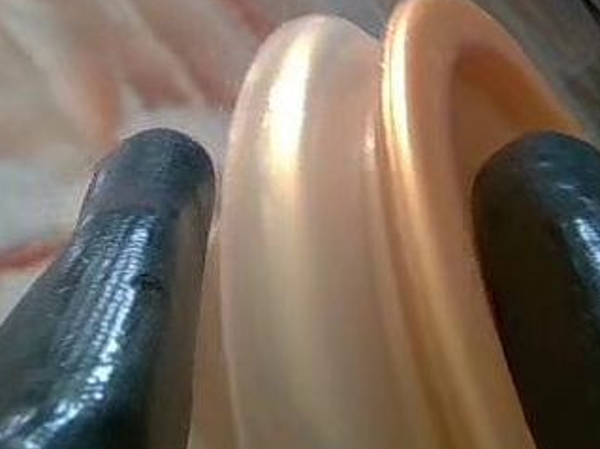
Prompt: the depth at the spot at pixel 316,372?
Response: 0.085 m

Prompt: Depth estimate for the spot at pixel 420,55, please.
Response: 0.110 m

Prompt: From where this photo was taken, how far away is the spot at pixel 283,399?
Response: 0.086 m

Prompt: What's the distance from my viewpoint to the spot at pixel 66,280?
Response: 0.073 m

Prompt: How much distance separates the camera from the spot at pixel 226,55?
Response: 0.213 m

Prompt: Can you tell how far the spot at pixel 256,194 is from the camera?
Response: 0.090 m

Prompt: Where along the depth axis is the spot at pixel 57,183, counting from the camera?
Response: 0.150 m

